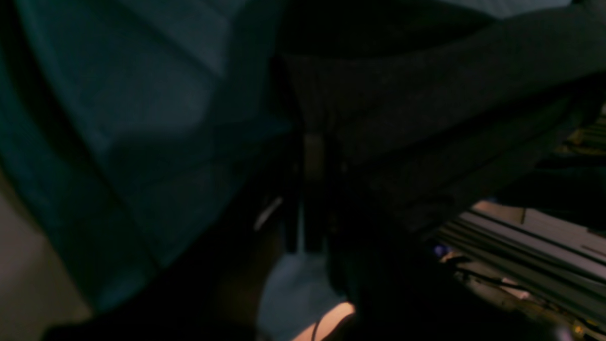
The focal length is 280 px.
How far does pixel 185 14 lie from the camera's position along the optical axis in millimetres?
139

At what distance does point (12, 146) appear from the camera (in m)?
0.121

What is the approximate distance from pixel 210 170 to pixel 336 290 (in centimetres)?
16.6

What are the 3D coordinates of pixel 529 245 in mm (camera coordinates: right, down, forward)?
(317, 105, 367)

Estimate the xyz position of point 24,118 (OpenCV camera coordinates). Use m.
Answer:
(-0.119, -0.022, 0.120)

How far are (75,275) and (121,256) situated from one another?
2.2 centimetres

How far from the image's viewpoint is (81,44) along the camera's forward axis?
12.3 cm

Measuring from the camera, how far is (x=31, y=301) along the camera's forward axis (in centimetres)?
14.0

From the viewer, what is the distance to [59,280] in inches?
5.64

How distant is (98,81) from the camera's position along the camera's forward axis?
0.129 m

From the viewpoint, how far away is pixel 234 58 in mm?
156

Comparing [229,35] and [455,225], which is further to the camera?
[455,225]

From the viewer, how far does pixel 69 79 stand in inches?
4.89

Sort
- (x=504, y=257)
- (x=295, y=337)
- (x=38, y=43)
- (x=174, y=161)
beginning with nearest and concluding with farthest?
1. (x=38, y=43)
2. (x=174, y=161)
3. (x=295, y=337)
4. (x=504, y=257)

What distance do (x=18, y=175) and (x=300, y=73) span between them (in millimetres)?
147

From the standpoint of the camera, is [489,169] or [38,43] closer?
[38,43]

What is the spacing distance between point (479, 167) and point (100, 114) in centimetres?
34.9

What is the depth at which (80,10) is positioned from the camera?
0.394ft

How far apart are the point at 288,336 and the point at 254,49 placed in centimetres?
22.9

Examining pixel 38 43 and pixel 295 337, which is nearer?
pixel 38 43

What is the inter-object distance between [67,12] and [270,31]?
0.092 metres

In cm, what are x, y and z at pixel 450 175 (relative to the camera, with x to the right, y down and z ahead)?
(15.7, 0.5, 28.9)

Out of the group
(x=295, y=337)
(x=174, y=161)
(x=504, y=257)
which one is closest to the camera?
(x=174, y=161)
